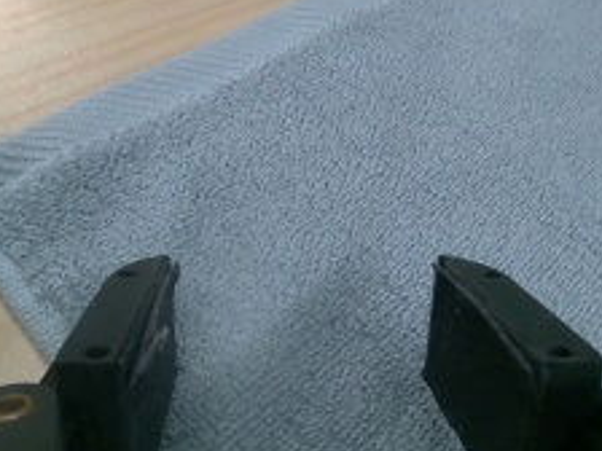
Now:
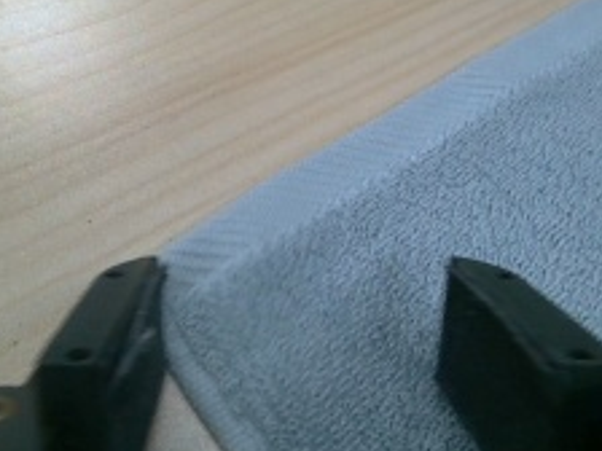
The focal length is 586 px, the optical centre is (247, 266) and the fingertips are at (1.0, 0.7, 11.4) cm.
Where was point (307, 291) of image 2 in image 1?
[115, 190]
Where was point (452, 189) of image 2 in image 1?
[268, 103]
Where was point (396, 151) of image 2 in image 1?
[219, 71]
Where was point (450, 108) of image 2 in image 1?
[275, 36]
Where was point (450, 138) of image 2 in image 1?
[272, 60]
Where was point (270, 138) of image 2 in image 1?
[113, 52]
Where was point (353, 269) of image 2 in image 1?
[163, 171]
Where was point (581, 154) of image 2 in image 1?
[392, 77]
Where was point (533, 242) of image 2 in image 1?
[339, 150]
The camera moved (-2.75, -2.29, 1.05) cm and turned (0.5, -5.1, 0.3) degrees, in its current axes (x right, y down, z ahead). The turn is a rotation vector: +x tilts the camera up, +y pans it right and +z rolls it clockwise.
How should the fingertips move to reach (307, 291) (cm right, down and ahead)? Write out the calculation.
Match in image 1: (115, 190)
Lens distortion: small
With the camera's turn undone = (115, 190) rotated by (-0.5, 5.1, -0.3) degrees = (169, 197)
Parallax in x = 169 - 307 = -138 px
Pixels from centre = 169 - 247 = -78 px
Depth = (focal length * move right - pixels from centre * move ahead) / parallax = (586 * (-2.75) - (-78) * 1.05) / (-138) = (-1611.5 - (-81.9)) / (-138) = -1529.6 / (-138) = 11.1 cm
Right of the camera = (x - centre x) * depth / focal length = (307 - 247) * 11.1 / 586 = 1.1 cm
Down from the camera = (y - centre y) * depth / focal length = (291 - 266) * 11.1 / 586 = 0.5 cm
Offset = (right, down, depth) - fingertips = (1.1, 0.5, 11.1) - (1.0, 0.7, 11.4) = (0.1, -0.2, -0.3) cm
Between the fingers? yes
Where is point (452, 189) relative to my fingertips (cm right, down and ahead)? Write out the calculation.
Match in image 1: (268, 103)
Lens distortion: small
With the camera's turn undone = (268, 103) rotated by (-0.5, 5.1, -0.3) degrees = (320, 107)
Parallax in x = 320 - 452 = -132 px
Pixels from centre = 320 - 247 = 73 px
Depth = (focal length * move right - pixels from centre * move ahead) / parallax = (586 * (-2.75) - 73 * 1.05) / (-132) = (-1611.5 - 76.65) / (-132) = -1688.15 / (-132) = 12.8 cm
Right of the camera = (x - centre x) * depth / focal length = (452 - 247) * 12.8 / 586 = 4.5 cm
Down from the camera = (y - centre y) * depth / focal length = (189 - 266) * 12.8 / 586 = -1.7 cm
Offset = (right, down, depth) - fingertips = (4.5, -1.7, 12.8) - (1.0, 0.7, 11.4) = (3.5, -2.4, 1.4) cm
Between the fingers? no
